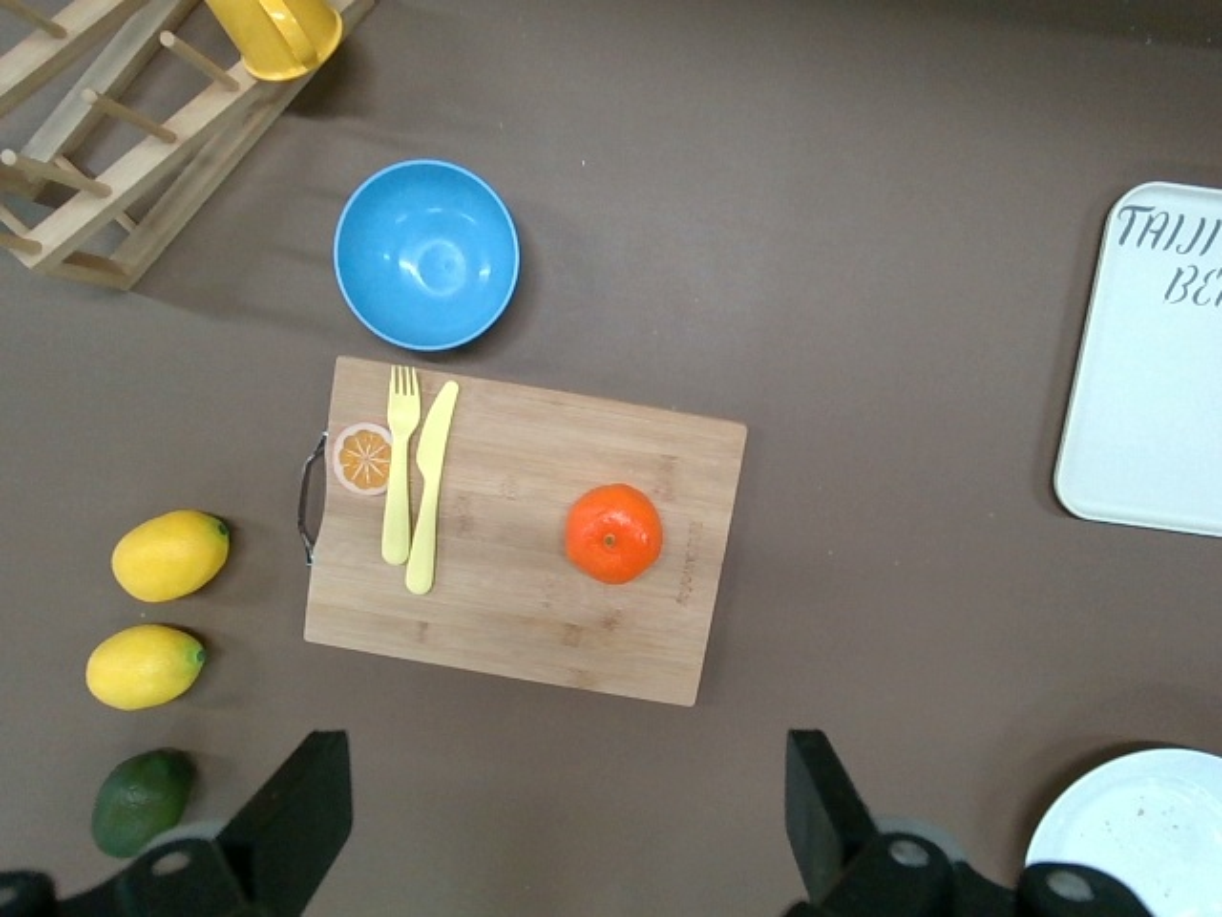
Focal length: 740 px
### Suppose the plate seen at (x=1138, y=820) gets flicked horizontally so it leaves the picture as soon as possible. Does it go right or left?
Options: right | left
right

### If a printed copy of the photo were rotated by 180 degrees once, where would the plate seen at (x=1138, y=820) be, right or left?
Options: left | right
left

